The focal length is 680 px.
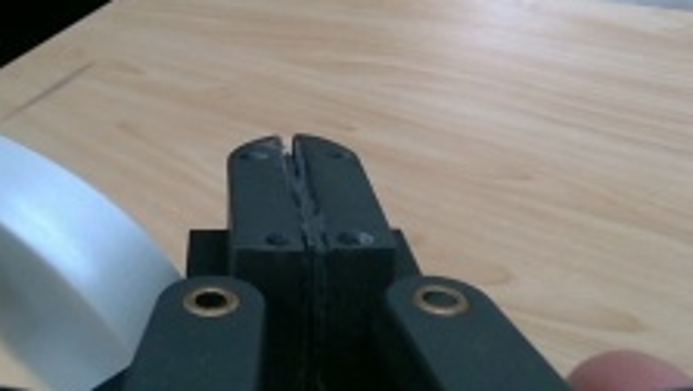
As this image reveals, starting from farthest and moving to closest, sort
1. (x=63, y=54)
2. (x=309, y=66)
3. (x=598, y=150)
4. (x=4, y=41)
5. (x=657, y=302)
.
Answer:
1. (x=4, y=41)
2. (x=63, y=54)
3. (x=309, y=66)
4. (x=598, y=150)
5. (x=657, y=302)

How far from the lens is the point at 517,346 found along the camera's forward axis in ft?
0.223

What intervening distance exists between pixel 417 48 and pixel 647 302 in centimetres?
22.5

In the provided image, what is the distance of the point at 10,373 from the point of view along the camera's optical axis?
0.283 m

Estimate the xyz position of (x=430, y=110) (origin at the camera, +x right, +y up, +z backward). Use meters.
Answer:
(0.046, 0.049, -0.397)

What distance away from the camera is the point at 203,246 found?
92mm

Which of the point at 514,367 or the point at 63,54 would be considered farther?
the point at 63,54

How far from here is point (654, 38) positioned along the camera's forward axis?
425mm

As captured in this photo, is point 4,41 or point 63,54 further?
point 4,41

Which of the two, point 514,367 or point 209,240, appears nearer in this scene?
point 514,367

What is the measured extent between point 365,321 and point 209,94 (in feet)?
1.231

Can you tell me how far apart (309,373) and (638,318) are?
0.226 metres

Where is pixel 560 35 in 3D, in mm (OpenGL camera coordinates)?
(130, 100, -439)

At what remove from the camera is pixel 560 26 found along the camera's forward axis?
0.448 metres

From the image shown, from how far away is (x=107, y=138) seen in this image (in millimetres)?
414

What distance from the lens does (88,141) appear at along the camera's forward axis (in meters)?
0.413

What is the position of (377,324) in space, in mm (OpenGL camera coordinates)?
(3, -14, -78)

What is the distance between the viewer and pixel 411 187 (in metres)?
0.349

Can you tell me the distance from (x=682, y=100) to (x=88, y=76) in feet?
1.239

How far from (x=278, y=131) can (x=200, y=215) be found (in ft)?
0.253

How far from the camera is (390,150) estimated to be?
1.221 ft

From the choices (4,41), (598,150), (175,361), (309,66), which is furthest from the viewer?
(4,41)

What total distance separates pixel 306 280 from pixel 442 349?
2.1 centimetres
